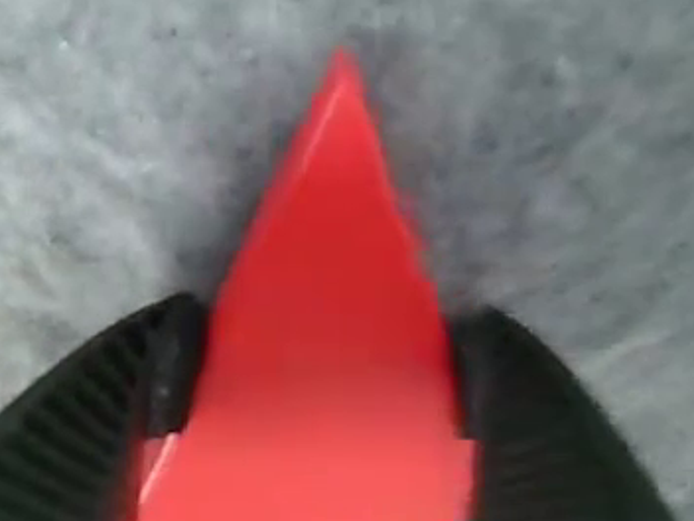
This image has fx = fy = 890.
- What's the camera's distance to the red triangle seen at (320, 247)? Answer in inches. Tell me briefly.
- Estimated at 4.1 inches.
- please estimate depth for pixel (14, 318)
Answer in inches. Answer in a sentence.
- The camera is 4.5 inches from pixel (14, 318).
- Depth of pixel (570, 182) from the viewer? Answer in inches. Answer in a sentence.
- The camera is 4.4 inches from pixel (570, 182).
